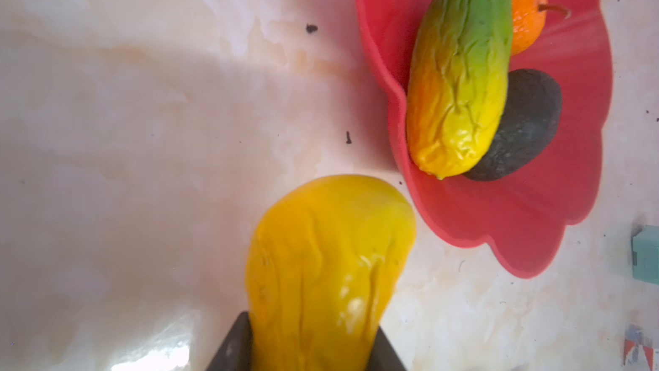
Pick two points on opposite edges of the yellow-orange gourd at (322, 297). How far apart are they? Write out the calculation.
Actual span ~ 4.1 cm
Endpoints: (247, 297), (391, 297)
Span in pixels = 391 - 247 = 144 px
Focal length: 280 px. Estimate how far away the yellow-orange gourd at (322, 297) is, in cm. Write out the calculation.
Depth = focal length * actual span / span in pixels = 280 * 4.1 / 144 = 8.0 cm
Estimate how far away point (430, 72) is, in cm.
15.5
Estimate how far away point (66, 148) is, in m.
0.10
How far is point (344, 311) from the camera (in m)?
0.07
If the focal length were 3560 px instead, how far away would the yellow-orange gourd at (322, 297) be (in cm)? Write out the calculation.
Depth = focal length * actual span / span in pixels = 3560 * 4.1 / 144 = 101.4 cm
